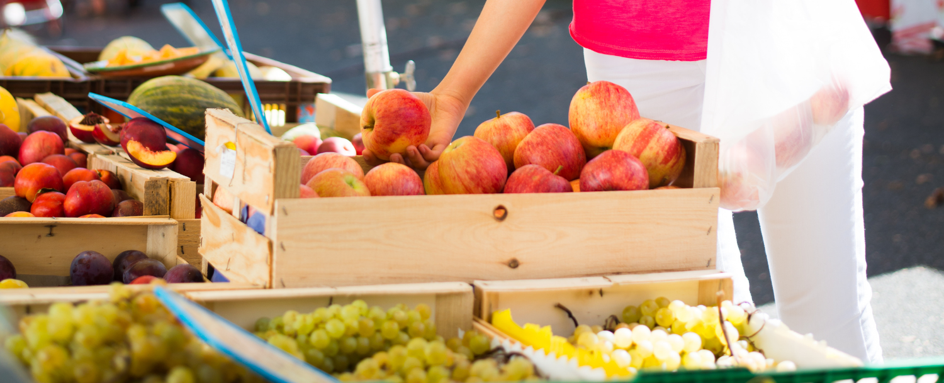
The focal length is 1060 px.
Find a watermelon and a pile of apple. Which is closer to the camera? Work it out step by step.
Watermelon: at (181, 102), depth: about 175.6 cm
Pile of apple: at (508, 152), depth: about 136.3 cm
Depths: 136.3 < 175.6
Closer to the camera: pile of apple
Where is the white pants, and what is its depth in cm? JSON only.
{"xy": [787, 219], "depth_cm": 144.0}
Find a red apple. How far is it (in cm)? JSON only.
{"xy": [600, 115], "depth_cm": 133.4}
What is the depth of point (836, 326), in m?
1.43
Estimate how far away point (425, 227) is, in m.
1.14
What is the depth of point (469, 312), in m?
1.15
